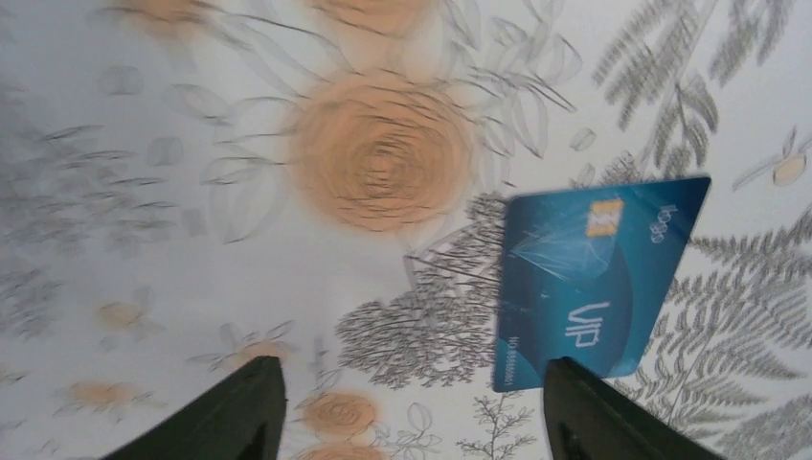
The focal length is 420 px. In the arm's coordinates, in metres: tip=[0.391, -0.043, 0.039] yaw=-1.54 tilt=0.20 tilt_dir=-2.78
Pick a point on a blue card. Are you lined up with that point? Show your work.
Blue card: at (596, 240)
Going straight down, the gripper lands at: (407, 286)
Gap right in the picture ~ 0.053 m
Gap up in the picture ~ 0.012 m
Picture right, in the arm's axes = (cos(yaw), sin(yaw)) = (cos(-1.54), sin(-1.54)) = (0.031, -1.000)
Picture up, in the arm's axes = (-sin(yaw), cos(yaw)) = (1.000, 0.031)
Move = gap right * picture right + gap up * picture up = 0.053 * (0.031, -1.000) + 0.012 * (1.000, 0.031) = (0.014, -0.053) m
Target = tip + move = (0.391, -0.043) + (0.014, -0.053) = (0.405, -0.096) m
Distance to move = sqrt(0.014**2 + (-0.053)**2) = 0.055 m
Lined up (within 0.02 m)? 0.055 >= 0.02, so no
